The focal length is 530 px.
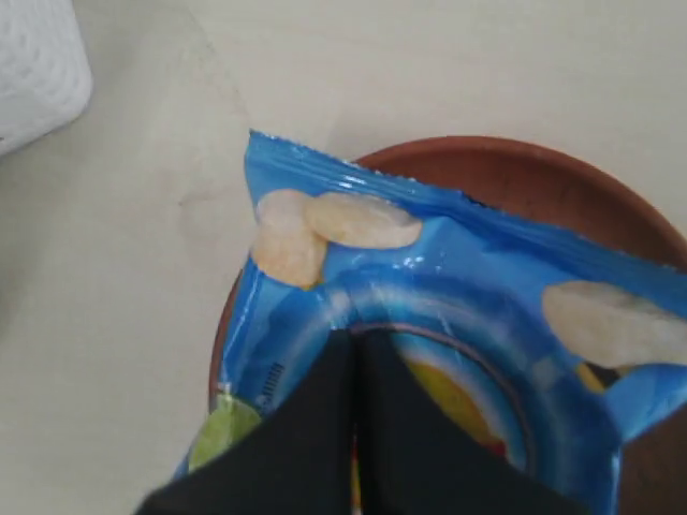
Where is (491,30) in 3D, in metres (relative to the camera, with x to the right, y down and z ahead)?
(0.052, -0.073, 0.188)

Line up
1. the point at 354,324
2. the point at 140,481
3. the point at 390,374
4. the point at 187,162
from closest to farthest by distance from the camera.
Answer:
the point at 390,374, the point at 354,324, the point at 140,481, the point at 187,162

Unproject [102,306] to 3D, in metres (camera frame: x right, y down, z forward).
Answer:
(-0.085, 0.025, 0.188)

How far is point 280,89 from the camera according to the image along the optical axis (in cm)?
19.5

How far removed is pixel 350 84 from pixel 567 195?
8.3cm

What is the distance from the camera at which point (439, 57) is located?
18.8 centimetres

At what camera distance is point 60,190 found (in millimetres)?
199

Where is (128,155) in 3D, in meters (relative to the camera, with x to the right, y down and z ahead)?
(-0.080, -0.030, 0.198)

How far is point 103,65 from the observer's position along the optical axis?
0.208 meters

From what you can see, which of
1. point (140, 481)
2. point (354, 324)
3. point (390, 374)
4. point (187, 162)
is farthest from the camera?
point (187, 162)

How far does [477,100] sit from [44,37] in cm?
15.0

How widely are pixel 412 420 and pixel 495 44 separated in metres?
0.149

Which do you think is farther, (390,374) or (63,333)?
(63,333)

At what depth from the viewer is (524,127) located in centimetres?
17.9

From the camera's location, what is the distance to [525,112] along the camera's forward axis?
180 millimetres

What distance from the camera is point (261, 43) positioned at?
0.200 m

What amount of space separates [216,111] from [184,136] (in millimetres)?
15

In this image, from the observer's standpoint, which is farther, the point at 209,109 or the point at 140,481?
the point at 209,109

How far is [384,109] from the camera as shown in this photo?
18.7cm

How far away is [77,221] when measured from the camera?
0.196 m

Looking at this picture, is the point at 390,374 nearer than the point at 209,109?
Yes

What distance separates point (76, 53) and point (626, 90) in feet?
0.651
